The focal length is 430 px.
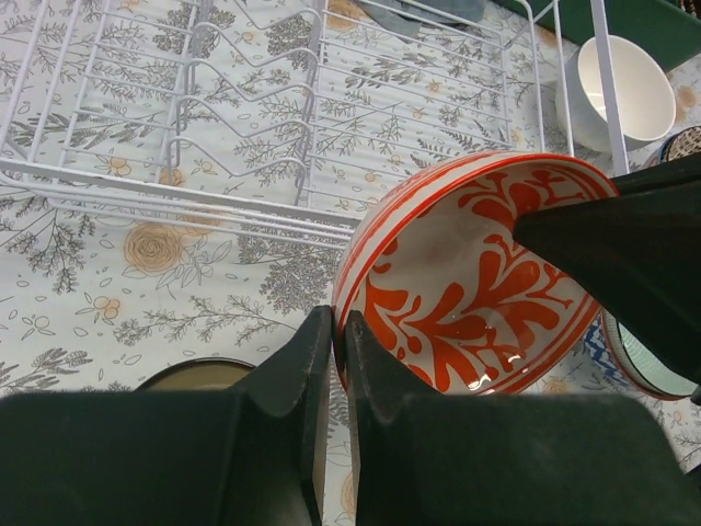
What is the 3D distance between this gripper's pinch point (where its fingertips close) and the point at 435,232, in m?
0.061

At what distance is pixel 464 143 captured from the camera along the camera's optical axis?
417mm

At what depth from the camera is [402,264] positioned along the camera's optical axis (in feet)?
0.609

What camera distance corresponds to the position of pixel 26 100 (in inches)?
12.36

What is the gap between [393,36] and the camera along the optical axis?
0.427m

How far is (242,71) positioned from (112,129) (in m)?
0.119

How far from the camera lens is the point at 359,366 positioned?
93 mm

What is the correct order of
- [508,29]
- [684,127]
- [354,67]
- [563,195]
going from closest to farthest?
[563,195]
[354,67]
[508,29]
[684,127]

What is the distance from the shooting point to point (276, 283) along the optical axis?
12.97 inches

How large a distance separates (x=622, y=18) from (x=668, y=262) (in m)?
0.464

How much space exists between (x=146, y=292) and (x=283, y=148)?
159 millimetres

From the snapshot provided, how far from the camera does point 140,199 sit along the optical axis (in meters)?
0.318

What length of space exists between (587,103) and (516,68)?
0.107 m

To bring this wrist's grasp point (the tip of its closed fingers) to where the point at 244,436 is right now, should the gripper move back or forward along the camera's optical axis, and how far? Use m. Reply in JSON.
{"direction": "back", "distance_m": 0.108}

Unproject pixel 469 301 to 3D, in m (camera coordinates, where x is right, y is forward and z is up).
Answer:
(0.059, 0.200, -0.016)

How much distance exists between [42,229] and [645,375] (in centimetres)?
45.5

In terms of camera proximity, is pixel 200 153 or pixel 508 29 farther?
pixel 508 29

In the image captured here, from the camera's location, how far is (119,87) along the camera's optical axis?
33.6cm

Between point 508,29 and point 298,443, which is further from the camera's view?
point 508,29

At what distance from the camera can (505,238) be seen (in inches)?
7.28

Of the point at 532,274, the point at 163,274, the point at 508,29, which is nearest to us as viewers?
the point at 532,274

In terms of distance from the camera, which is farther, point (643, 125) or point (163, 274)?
point (643, 125)

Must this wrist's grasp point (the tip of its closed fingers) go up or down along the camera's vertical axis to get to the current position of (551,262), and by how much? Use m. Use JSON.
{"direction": "up", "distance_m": 0.020}

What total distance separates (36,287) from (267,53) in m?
0.265

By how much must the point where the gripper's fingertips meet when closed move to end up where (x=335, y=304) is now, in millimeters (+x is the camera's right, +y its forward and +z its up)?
(-1, -12, 6)

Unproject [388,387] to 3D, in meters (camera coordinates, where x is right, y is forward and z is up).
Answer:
(0.009, 0.081, -0.023)

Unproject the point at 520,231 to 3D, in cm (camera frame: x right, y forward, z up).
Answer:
(7.3, 17.5, 1.4)
